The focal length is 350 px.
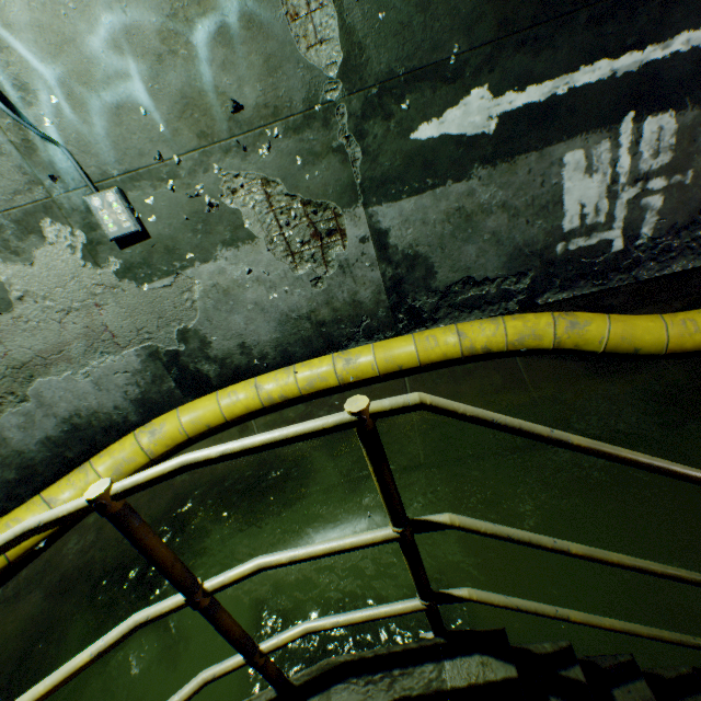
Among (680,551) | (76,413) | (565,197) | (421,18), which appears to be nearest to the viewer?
(680,551)

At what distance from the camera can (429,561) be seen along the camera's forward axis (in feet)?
8.84

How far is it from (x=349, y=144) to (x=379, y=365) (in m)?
2.25

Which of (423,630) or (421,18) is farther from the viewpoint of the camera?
(421,18)

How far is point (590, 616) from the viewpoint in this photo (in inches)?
55.1

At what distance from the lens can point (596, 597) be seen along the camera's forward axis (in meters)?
2.22

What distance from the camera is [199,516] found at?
357cm

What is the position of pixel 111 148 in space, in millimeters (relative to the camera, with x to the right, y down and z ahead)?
(-2075, -1752, 3039)

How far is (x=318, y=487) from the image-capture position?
347 cm

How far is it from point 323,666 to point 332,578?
138cm

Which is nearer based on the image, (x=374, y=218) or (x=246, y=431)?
(x=374, y=218)

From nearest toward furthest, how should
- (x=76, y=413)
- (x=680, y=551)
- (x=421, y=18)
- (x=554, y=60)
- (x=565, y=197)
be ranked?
1. (x=680, y=551)
2. (x=421, y=18)
3. (x=554, y=60)
4. (x=565, y=197)
5. (x=76, y=413)

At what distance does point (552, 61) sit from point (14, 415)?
5.86m

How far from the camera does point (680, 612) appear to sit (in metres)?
2.05

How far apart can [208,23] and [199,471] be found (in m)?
4.11

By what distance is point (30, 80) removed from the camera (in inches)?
101

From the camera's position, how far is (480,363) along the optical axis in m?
4.04

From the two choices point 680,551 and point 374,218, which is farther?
point 374,218

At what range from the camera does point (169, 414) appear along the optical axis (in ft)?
13.3

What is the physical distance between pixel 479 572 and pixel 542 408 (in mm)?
1706

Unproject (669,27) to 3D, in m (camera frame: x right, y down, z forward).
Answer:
(2.56, -2.58, 2.81)

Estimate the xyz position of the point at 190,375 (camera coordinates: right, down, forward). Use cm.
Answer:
(-193, 30, 422)

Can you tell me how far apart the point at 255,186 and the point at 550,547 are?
3614mm
